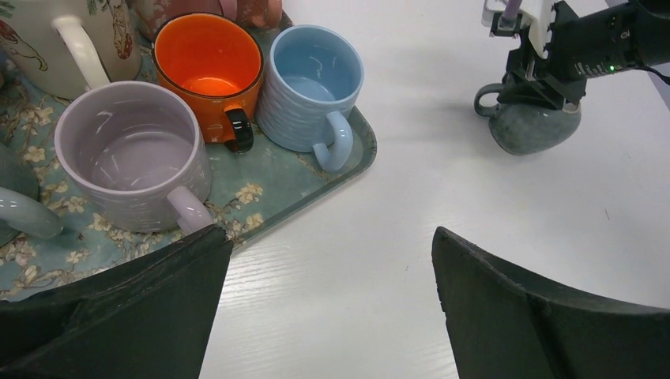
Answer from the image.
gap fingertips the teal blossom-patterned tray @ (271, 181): 21 cm
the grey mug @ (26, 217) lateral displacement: left 20 cm
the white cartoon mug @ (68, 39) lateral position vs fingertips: left 19 cm
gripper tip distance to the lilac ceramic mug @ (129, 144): 26 cm
